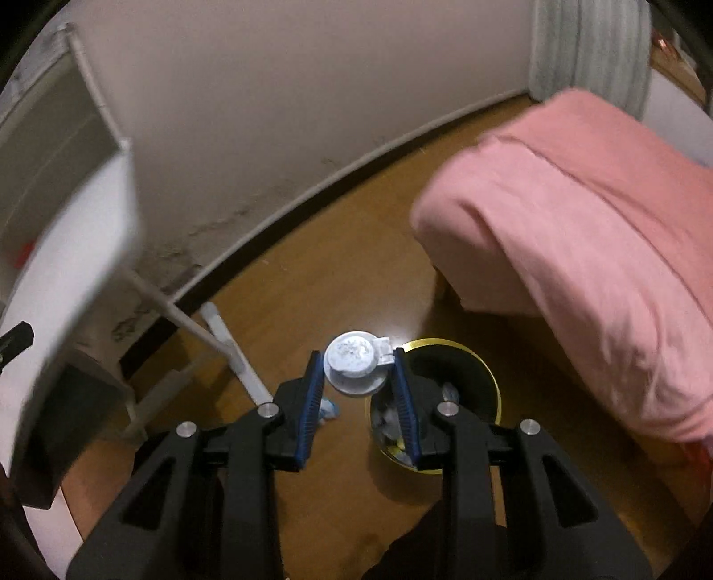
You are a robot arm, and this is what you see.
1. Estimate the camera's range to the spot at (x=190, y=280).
about 0.83m
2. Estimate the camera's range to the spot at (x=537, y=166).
about 0.47m
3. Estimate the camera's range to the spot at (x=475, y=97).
about 1.30m
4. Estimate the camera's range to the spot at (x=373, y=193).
about 1.11m
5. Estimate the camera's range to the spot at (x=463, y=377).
about 0.54m
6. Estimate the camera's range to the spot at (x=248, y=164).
about 0.74m
